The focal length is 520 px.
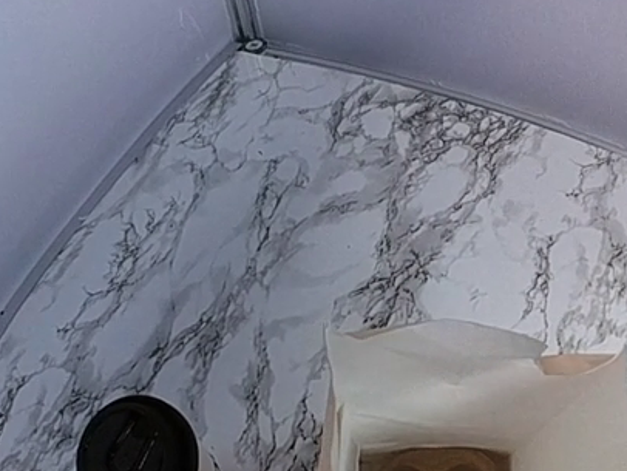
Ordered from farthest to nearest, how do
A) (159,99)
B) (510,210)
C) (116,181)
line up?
(159,99) → (116,181) → (510,210)

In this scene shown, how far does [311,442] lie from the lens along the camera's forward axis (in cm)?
40.8

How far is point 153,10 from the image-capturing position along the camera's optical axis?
615mm

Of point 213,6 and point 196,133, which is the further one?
point 213,6

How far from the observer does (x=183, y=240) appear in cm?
54.6

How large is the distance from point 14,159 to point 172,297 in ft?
0.782

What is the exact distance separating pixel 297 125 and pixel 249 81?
124 mm

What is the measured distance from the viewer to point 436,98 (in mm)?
626

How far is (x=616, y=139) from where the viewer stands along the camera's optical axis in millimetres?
598

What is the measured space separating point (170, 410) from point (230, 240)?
0.790 ft

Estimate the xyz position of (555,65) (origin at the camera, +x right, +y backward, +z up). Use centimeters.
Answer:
(29.6, -57.9, 21.6)

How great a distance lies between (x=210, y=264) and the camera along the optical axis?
1.716ft

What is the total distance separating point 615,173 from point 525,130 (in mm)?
118

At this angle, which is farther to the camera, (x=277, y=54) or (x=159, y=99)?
(x=277, y=54)

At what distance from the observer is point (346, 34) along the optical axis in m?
0.712

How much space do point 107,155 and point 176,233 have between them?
0.174 meters

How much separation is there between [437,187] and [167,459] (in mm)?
382

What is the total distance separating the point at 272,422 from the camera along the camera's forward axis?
16.57 inches

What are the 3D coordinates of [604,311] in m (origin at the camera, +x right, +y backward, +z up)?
(0.274, -0.436, -0.066)

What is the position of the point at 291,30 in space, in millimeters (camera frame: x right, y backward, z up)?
(-35, -753, 312)

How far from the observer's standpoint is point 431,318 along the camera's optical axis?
45.7cm

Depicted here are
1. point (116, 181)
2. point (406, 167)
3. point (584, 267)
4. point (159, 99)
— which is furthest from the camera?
point (159, 99)

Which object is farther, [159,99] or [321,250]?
[159,99]
